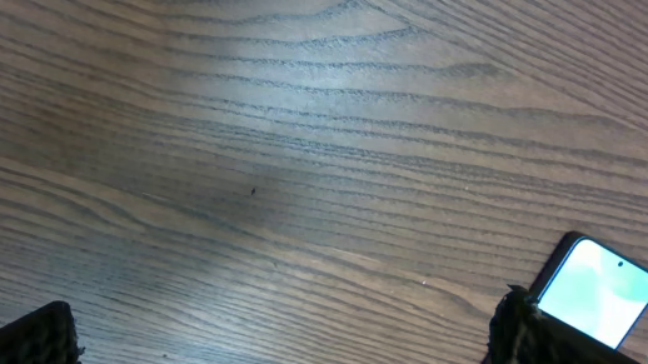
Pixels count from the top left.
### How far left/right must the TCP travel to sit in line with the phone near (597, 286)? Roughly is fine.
20 cm to the right

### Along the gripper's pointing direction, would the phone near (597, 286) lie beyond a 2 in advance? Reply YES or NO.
YES

